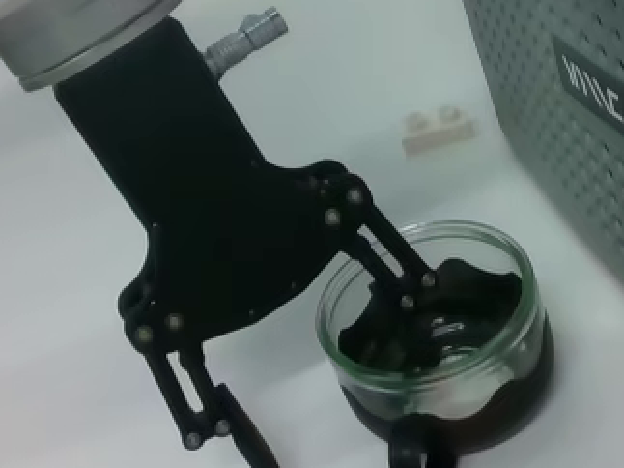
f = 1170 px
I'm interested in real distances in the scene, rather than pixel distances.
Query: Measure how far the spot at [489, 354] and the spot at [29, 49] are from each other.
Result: 16 cm
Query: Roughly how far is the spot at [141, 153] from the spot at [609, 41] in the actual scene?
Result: 14 cm
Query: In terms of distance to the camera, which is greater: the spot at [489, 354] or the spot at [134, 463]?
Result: the spot at [134, 463]
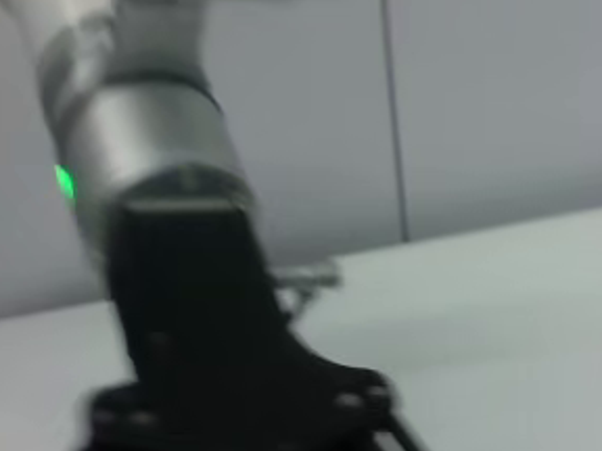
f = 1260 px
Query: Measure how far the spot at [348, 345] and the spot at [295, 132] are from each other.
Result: 16 cm
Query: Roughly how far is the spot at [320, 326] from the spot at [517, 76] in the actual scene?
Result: 21 cm
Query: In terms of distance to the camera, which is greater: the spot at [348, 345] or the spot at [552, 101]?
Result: the spot at [552, 101]
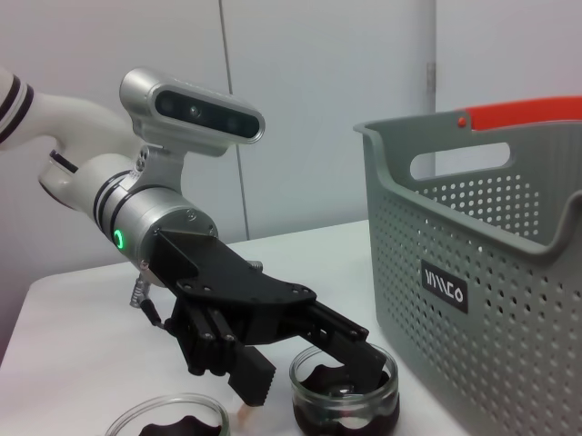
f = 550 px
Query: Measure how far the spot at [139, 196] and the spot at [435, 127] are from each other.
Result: 29 cm
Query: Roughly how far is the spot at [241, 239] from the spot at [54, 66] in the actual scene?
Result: 34 cm
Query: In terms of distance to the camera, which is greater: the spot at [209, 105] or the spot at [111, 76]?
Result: the spot at [111, 76]
